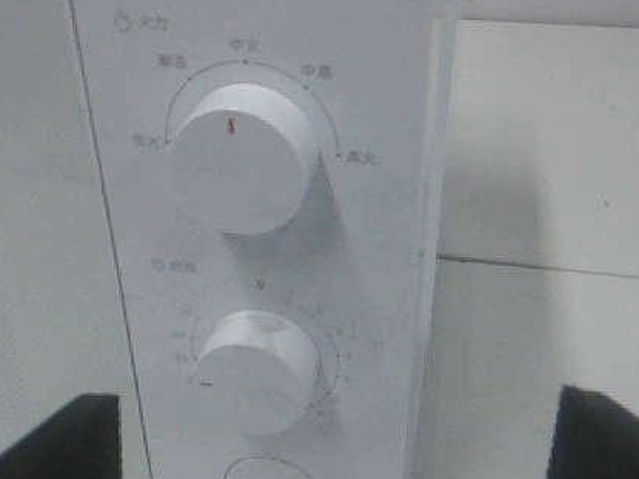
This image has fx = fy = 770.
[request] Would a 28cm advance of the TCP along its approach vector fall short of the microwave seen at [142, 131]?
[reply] No
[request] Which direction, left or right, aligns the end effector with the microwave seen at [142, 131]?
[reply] Left
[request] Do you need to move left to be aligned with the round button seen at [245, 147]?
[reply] Yes
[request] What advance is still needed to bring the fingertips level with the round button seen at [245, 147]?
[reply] 3.4in
